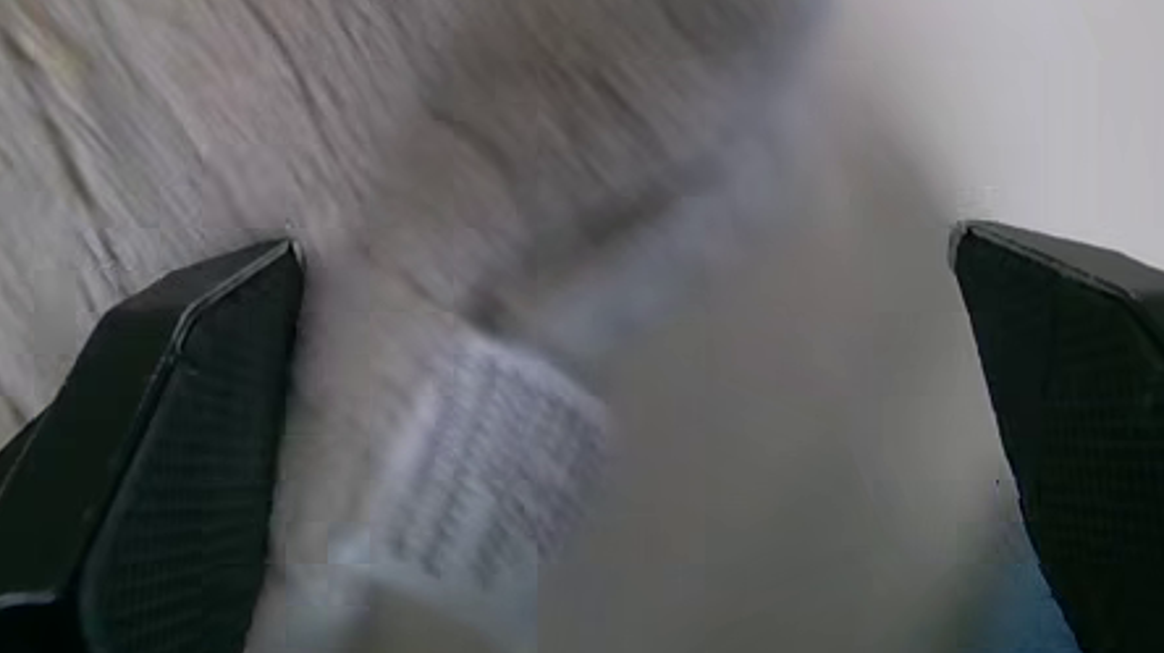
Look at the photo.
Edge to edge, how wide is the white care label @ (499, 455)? approximately 1.8cm
